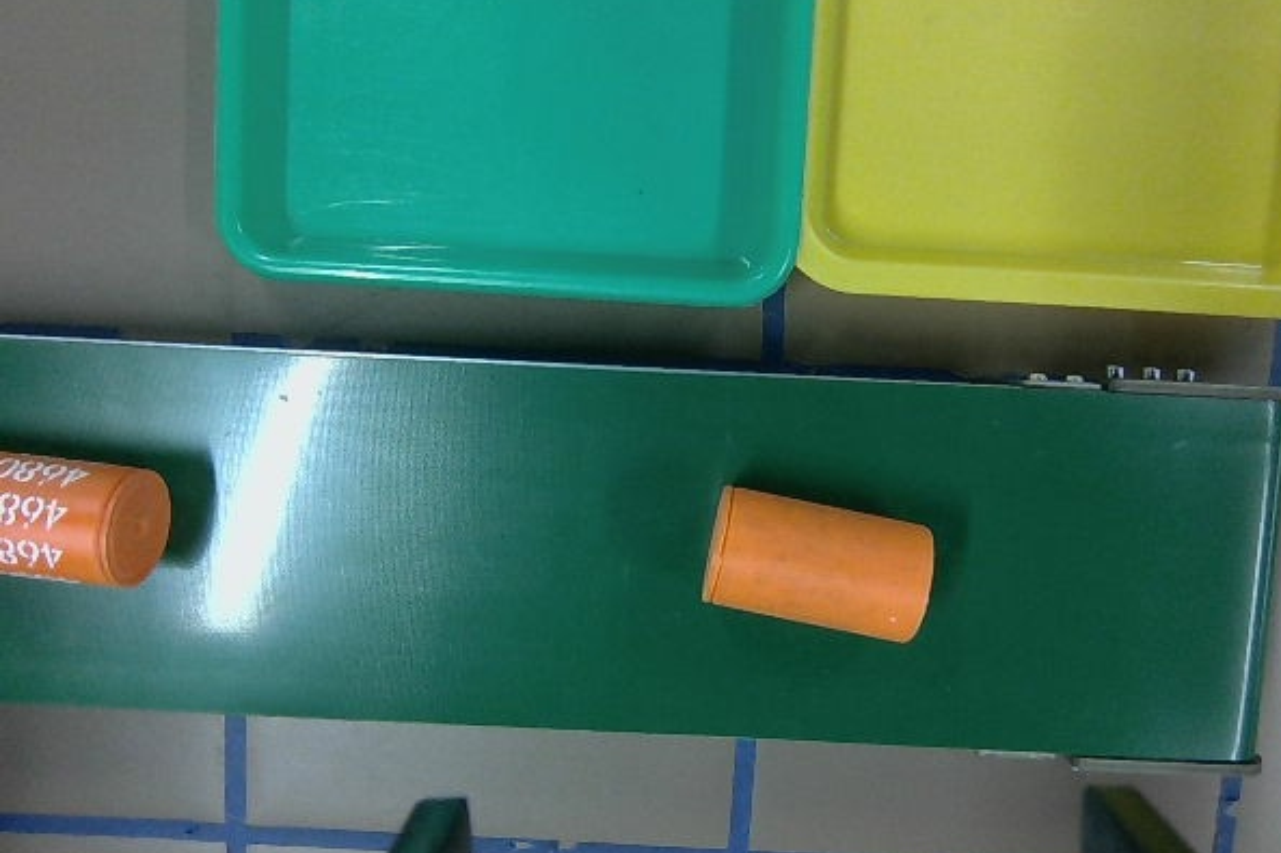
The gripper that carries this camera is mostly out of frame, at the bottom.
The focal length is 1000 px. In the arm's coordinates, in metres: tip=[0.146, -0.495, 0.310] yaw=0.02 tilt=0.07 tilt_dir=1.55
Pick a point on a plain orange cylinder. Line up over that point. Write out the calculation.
Plain orange cylinder: at (789, 560)
Going straight down, the gripper lands at: (728, 582)
Offset right in the image ~ 0.023 m
Offset up in the image ~ 0.009 m
Image right, in the arm's axes = (cos(yaw), sin(yaw)) = (cos(0.02), sin(0.02)) = (1.000, 0.020)
Image up, in the arm's axes = (-sin(yaw), cos(yaw)) = (-0.020, 1.000)
Move = offset right * image right + offset up * image up = 0.023 * (1.000, 0.020) + 0.009 * (-0.020, 1.000) = (0.023, 0.009) m
Goal = tip + move = (0.146, -0.495) + (0.023, 0.009) = (0.169, -0.486) m
Length of the move = sqrt(0.023**2 + 0.009**2) = 0.025 m
Lined up already (within 0.02 m)? 0.025 >= 0.02, so no
